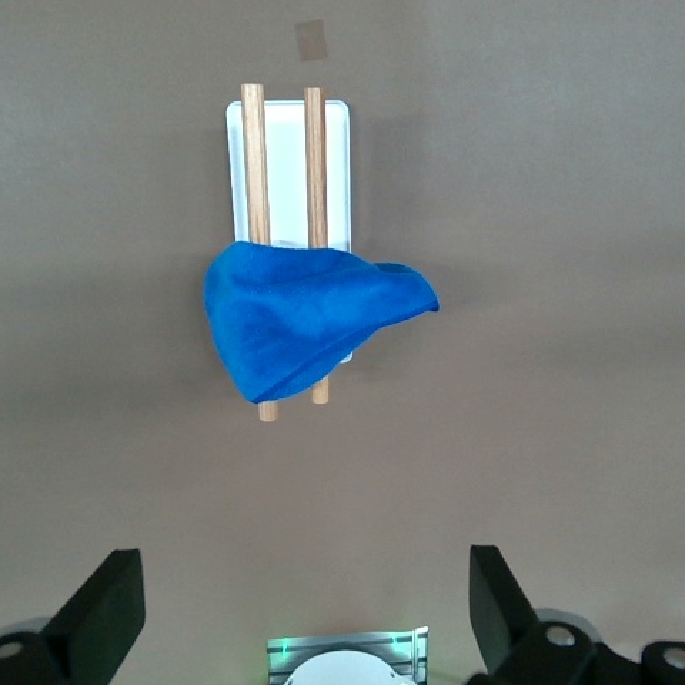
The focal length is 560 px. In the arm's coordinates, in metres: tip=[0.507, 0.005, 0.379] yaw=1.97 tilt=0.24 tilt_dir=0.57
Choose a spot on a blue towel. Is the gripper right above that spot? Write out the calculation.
Blue towel: pixel (290, 310)
Where the gripper would land: (314, 324)
Offset right in the image ≈ -0.016 m
Offset up in the image ≈ 0.012 m
Image right, in the arm's axes = (cos(yaw), sin(yaw)) = (cos(1.97), sin(1.97)) = (-0.389, 0.921)
Image up, in the arm's axes = (-sin(yaw), cos(yaw)) = (-0.921, -0.389)
Move = offset right * image right + offset up * image up = -0.016 * (-0.389, 0.921) + 0.012 * (-0.921, -0.389) = (-0.005, -0.019) m
New position = tip + move = (0.507, 0.005) + (-0.005, -0.019) = (0.502, -0.014) m
Distance to move = sqrt((-0.005)^2 + (-0.019)^2) = 0.01965 m
Lined up (within 0.02 m)? 0.01965 < 0.02, so yes
